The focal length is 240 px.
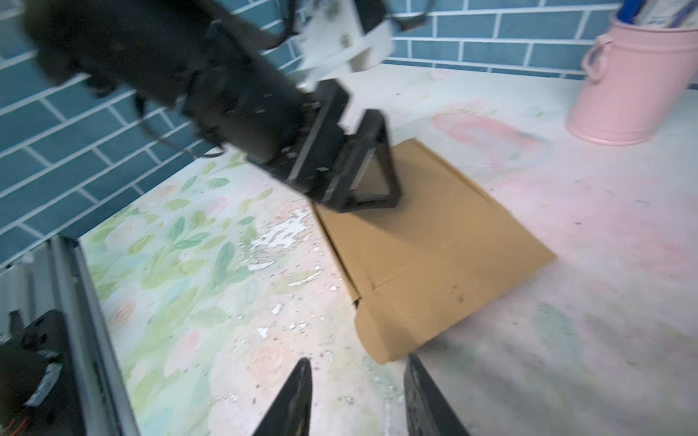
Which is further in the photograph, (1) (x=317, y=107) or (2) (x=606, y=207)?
(2) (x=606, y=207)

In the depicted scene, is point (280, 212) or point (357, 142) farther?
point (280, 212)

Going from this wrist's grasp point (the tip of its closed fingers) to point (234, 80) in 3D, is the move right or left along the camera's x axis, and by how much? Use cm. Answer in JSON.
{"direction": "left", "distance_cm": 5.7}

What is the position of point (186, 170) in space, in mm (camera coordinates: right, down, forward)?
(-341, -109, 496)

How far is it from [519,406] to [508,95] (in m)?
0.44

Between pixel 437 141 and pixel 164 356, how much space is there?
1.437 ft

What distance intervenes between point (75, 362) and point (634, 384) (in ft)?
1.73

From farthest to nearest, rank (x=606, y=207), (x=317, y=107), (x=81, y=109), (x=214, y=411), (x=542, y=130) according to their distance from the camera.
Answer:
(x=81, y=109) > (x=542, y=130) > (x=606, y=207) > (x=214, y=411) > (x=317, y=107)

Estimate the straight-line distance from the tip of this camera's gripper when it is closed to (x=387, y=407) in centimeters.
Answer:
13.1

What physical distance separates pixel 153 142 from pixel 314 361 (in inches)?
21.24

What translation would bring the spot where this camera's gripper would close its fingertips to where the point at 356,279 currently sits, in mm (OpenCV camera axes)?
(2, -10, 116)

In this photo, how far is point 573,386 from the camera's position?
17.9 cm

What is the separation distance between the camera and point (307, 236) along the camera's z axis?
0.32 meters

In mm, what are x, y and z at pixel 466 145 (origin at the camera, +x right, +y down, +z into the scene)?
(166, -115, 367)

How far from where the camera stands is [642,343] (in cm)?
18.7

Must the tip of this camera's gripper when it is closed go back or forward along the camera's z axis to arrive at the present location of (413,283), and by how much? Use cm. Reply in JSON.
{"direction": "forward", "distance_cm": 10.8}

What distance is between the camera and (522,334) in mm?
205

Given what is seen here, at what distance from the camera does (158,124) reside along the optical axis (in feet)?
1.62

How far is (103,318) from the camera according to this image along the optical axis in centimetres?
31.0

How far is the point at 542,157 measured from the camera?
1.058 ft

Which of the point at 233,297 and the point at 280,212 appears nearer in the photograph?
the point at 233,297

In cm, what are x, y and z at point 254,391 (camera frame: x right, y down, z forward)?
(-9.0, 13.7, 22.1)

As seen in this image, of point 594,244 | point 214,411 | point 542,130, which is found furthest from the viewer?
point 542,130

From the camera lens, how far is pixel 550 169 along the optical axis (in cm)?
30.8

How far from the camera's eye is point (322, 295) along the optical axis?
26.4cm

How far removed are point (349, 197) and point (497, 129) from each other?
0.33 meters

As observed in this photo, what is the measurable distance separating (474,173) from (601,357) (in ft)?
0.71
